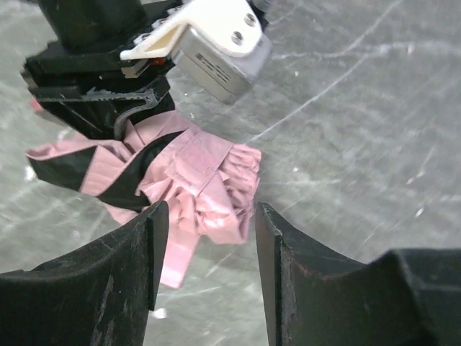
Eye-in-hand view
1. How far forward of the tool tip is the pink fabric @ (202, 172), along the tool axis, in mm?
about 70 millimetres
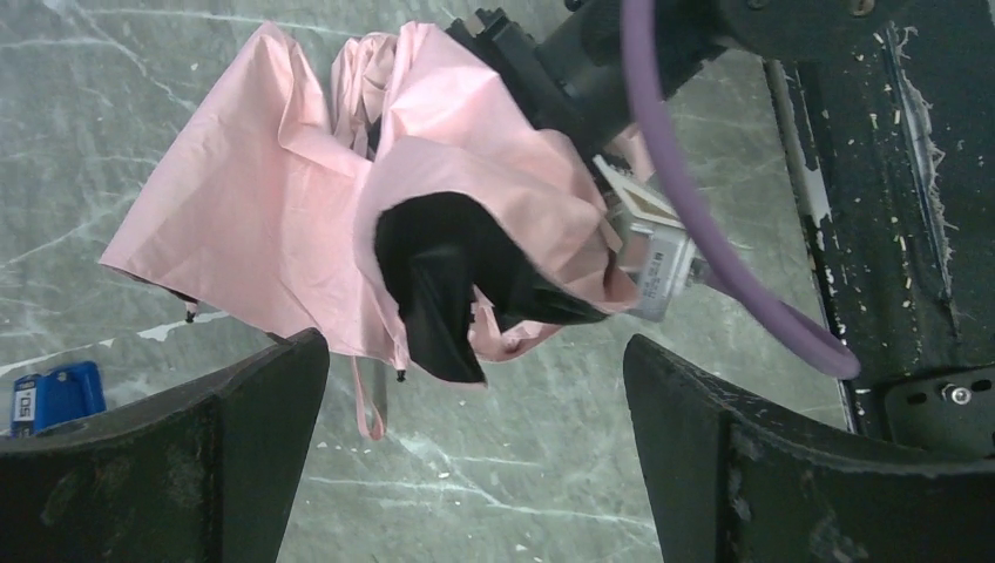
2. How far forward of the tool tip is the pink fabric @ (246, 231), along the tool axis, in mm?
about 79 millimetres
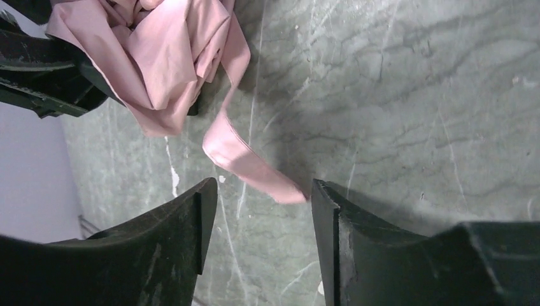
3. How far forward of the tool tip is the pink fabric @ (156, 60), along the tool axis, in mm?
about 55 millimetres
